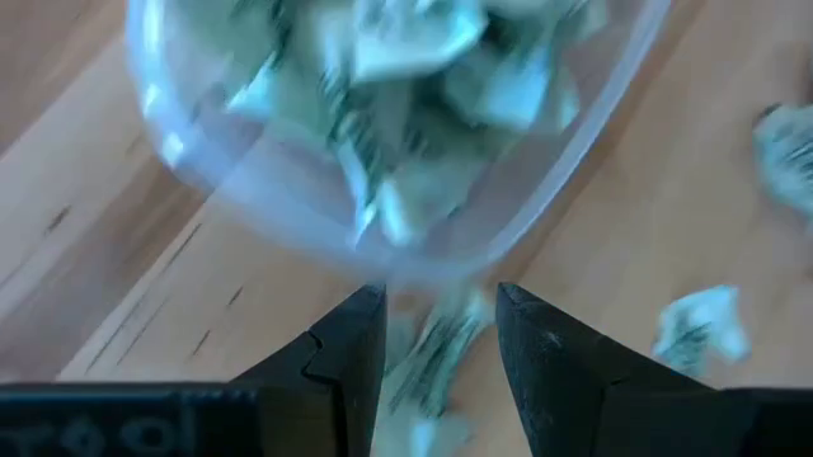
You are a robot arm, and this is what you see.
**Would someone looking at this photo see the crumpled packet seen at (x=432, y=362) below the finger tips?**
yes

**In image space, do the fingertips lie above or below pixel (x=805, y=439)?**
above

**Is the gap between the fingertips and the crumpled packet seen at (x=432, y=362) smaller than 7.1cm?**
yes

